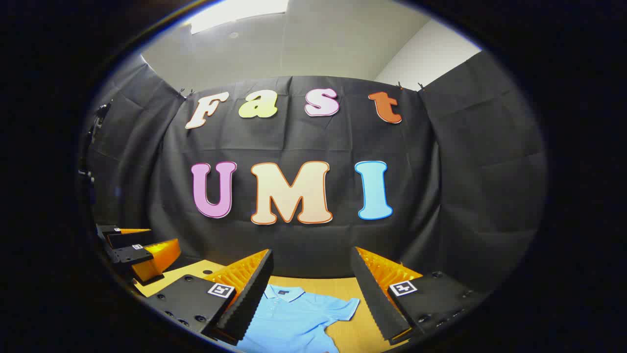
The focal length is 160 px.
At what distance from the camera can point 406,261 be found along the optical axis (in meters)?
0.634

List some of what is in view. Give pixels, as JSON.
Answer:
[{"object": "table", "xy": [352, 333]}, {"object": "shirt", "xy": [294, 316]}]

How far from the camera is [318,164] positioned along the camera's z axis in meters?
0.713

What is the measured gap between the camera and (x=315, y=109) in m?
0.818

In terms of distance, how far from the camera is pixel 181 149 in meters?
0.573

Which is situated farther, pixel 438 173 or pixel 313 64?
pixel 313 64

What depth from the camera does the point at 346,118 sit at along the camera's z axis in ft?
2.686

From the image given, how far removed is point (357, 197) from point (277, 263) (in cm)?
50.4

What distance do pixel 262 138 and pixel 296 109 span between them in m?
0.292

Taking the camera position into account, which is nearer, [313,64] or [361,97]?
[361,97]

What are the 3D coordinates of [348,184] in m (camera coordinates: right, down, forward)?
(0.154, 0.021, 0.696)

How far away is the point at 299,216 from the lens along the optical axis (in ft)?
2.064

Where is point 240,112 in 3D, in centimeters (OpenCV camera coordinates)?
(-41.5, -44.1, 74.3)

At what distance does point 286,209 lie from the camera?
0.634m

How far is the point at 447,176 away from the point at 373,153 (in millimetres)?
523

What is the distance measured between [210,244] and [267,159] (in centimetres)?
55.5

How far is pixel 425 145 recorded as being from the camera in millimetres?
788

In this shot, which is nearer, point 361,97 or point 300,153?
point 300,153
